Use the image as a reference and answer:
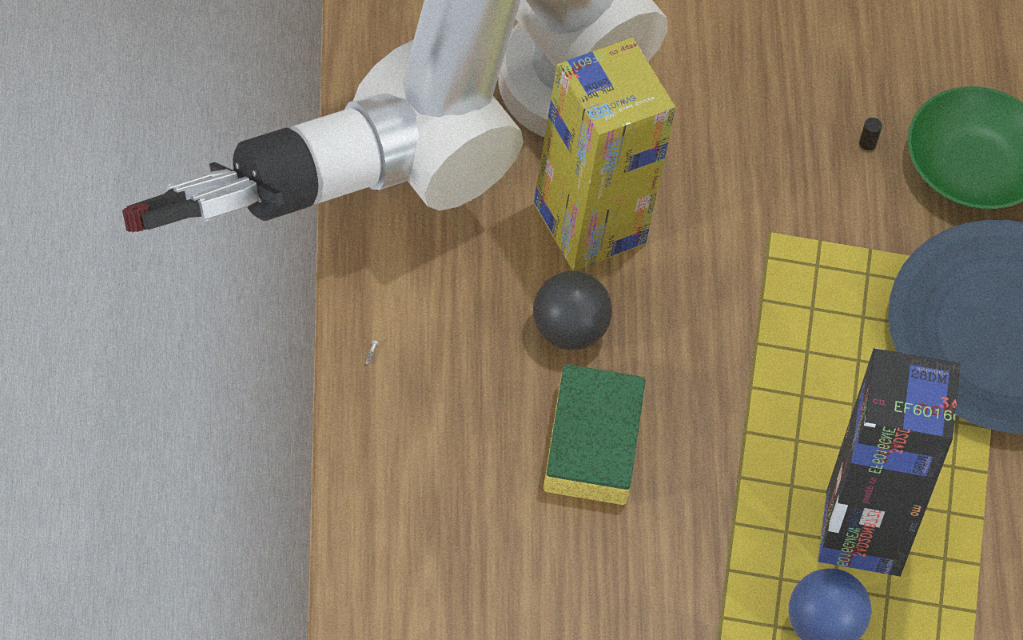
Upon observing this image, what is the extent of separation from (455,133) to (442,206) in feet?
0.276

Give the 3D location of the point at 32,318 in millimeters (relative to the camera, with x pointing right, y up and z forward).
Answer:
(-518, 1, 3986)

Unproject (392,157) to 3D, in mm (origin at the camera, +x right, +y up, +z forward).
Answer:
(-98, 134, 3032)

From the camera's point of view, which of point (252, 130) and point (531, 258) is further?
point (252, 130)

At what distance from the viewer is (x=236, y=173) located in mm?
3019

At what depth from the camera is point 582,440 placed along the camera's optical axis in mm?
3032

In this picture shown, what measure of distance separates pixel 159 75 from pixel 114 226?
209 millimetres

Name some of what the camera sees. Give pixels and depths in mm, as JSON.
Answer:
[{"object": "bowl", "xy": [970, 146], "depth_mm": 3259}]

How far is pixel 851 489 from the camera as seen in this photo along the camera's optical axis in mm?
2921

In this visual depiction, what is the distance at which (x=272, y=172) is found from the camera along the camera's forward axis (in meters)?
2.990

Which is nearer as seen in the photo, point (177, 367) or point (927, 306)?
point (927, 306)

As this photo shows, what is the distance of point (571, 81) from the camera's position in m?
3.007

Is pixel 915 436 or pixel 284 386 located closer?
pixel 915 436

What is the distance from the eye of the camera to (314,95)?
4174 millimetres

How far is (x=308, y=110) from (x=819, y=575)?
137.3 centimetres

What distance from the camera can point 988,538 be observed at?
10.024 feet

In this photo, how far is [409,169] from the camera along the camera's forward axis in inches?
120.04

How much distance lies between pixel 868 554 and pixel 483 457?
1.075 feet
